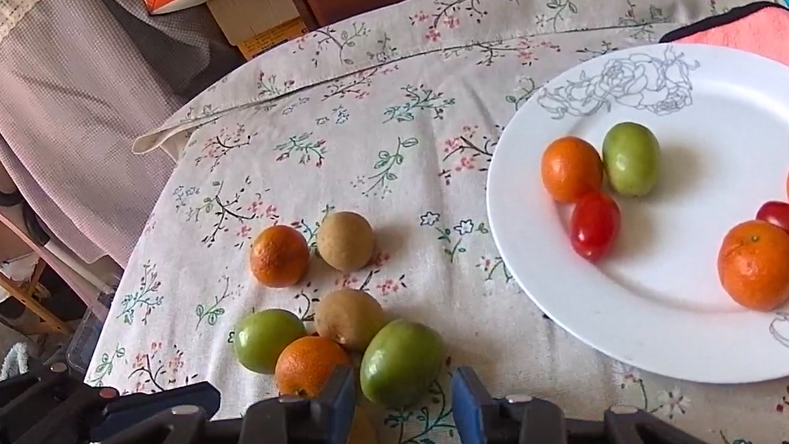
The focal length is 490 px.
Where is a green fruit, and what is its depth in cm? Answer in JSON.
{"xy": [401, 362], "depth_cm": 16.7}
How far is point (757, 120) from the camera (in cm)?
19.0
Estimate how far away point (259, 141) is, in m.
0.346
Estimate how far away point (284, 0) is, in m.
0.476
